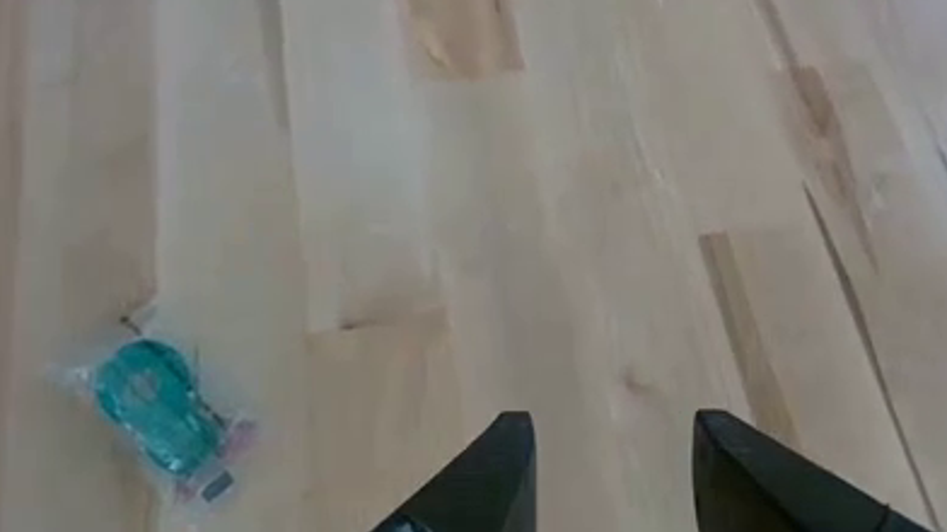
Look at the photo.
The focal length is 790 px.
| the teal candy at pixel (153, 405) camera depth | 22 cm. |
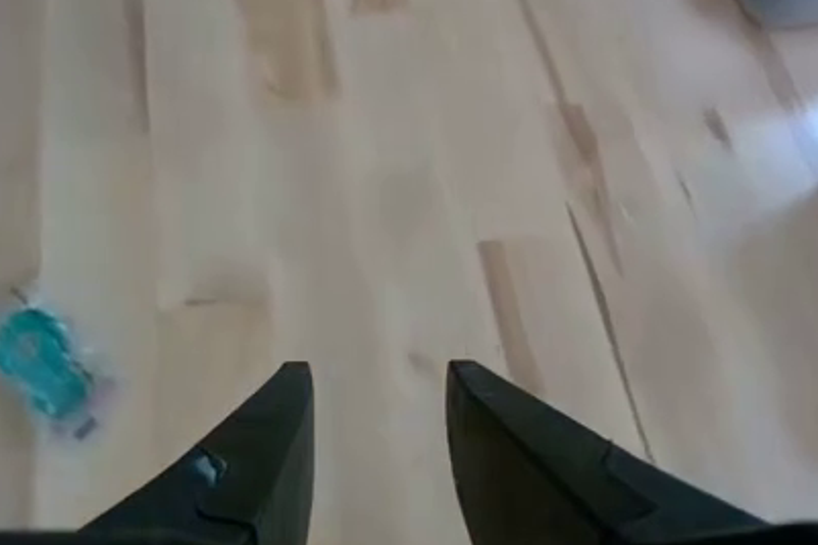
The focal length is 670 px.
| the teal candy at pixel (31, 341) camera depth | 24 cm. |
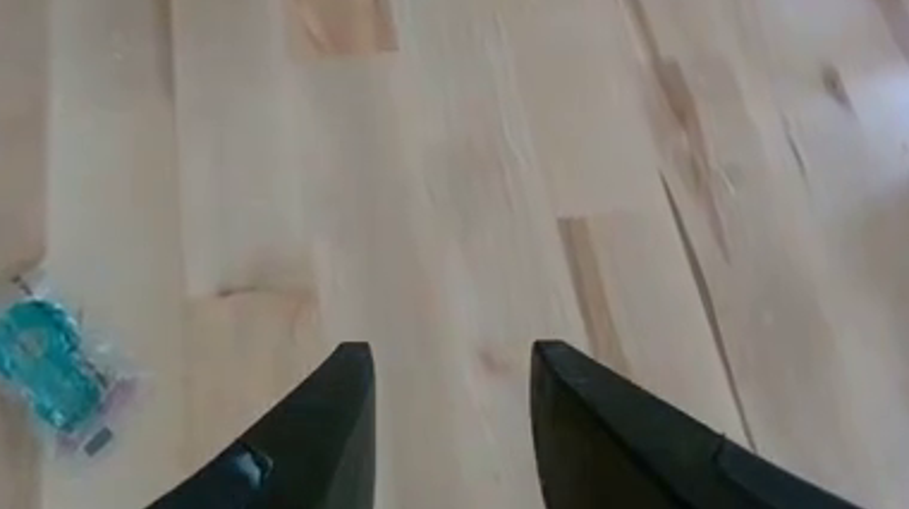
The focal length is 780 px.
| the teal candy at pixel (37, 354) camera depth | 24 cm. |
